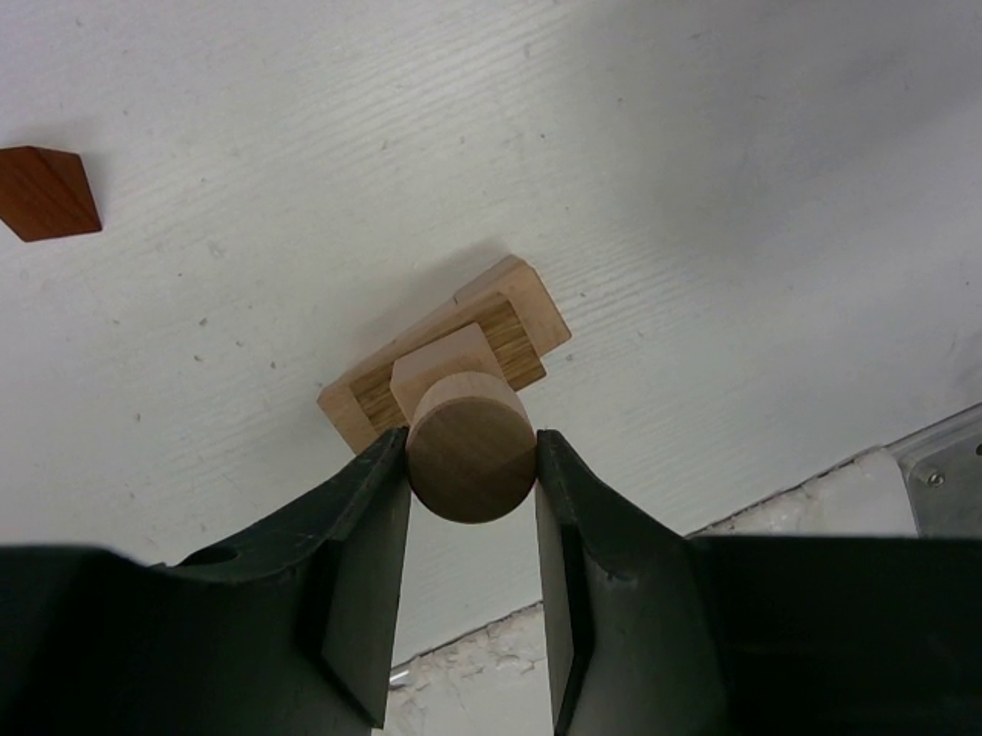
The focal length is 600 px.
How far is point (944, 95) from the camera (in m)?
0.251
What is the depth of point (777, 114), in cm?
24.4
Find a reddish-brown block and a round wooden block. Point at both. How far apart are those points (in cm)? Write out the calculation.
Reddish-brown block: at (46, 195), depth ≈ 21.0 cm
Round wooden block: at (471, 436), depth ≈ 12.7 cm
Gap across the image ≈ 17.3 cm
Depth gap = 21.0 - 12.7 = 8.3 cm
Total distance = sqrt(gap across the image^2 + depth gap^2) = sqrt(17.3^2 + 8.3^2) = 19.2 cm
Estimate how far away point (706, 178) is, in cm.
24.8
